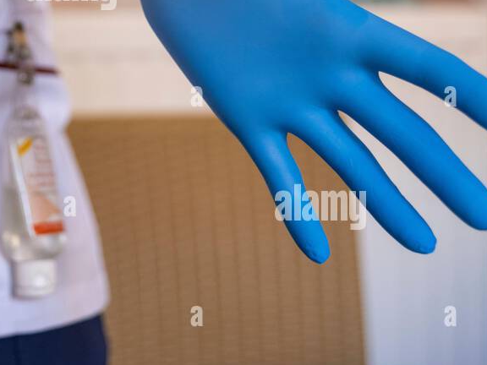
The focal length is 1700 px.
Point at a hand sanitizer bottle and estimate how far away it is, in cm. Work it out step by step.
Position in the image: (30, 188)
Opposite edges: (19, 24), (35, 296)
Span in the image = √((35 - 19)² + (296 - 24)²) = 272 px
True span ≈ 13.1 cm
Distance = focal length · true span / span in the image = 1700 · 13.1 / 272 = 81.9 cm
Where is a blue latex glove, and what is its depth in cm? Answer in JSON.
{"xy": [289, 31], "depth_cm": 71.0}
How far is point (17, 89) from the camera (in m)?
0.85
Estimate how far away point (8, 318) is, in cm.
81.4
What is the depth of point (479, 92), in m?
0.66
